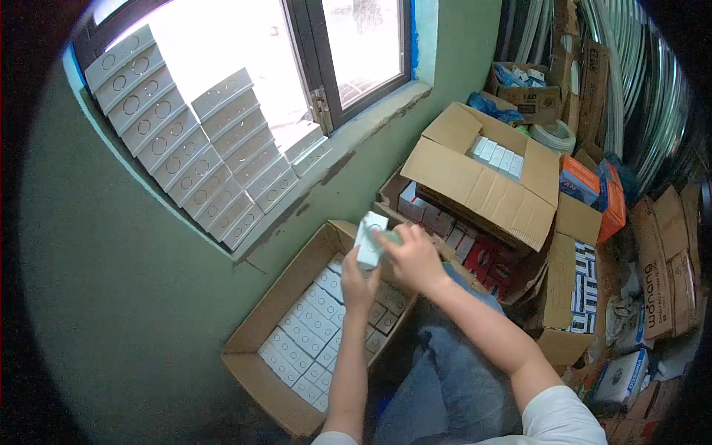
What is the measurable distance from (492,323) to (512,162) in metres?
0.68

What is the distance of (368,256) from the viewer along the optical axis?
16.88 inches

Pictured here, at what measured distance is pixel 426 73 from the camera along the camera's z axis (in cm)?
66.0

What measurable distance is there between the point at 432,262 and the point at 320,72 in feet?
1.51

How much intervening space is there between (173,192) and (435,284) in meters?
0.45

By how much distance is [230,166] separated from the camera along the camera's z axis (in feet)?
1.09

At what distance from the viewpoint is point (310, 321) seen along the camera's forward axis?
647 mm

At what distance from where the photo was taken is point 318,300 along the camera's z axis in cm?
68.0

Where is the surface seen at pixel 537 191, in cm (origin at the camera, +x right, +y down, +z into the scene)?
(49.8, -10.9, 53.0)

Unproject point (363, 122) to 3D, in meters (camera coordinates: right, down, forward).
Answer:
(-0.015, -0.289, 0.576)

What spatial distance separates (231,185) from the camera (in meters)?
0.35

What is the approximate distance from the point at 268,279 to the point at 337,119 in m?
0.45

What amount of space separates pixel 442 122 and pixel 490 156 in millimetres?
232

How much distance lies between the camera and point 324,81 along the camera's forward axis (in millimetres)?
436

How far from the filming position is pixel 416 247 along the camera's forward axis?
400 mm

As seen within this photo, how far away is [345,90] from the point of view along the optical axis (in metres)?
1.03

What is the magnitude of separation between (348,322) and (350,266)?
11.0 centimetres

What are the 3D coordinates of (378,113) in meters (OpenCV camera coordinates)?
(0.028, -0.330, 0.598)
